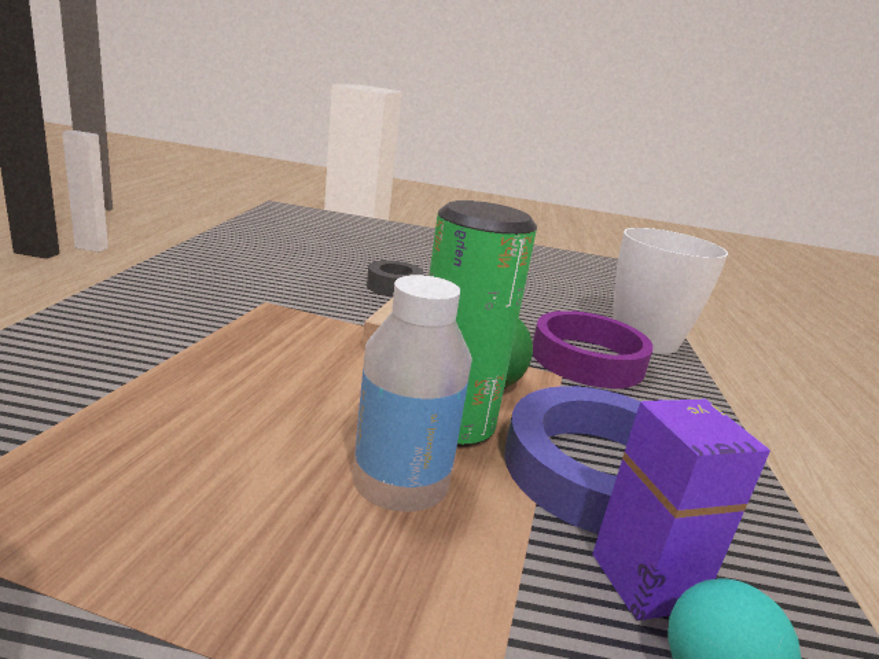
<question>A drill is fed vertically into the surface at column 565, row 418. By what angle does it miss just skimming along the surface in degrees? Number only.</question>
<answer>0</answer>
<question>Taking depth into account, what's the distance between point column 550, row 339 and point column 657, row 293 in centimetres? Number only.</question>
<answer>10.8</answer>
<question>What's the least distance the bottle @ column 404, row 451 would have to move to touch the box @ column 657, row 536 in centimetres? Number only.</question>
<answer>7.6</answer>
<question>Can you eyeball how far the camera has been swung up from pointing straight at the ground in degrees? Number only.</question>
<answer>67</answer>
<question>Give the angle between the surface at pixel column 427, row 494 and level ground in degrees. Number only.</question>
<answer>90</answer>
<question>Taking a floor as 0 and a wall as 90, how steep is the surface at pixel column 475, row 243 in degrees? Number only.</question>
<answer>90</answer>
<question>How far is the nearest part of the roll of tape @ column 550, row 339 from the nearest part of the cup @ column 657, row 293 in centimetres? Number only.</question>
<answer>1.2</answer>
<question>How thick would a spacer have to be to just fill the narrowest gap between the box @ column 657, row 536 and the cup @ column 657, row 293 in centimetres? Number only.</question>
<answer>24.2</answer>
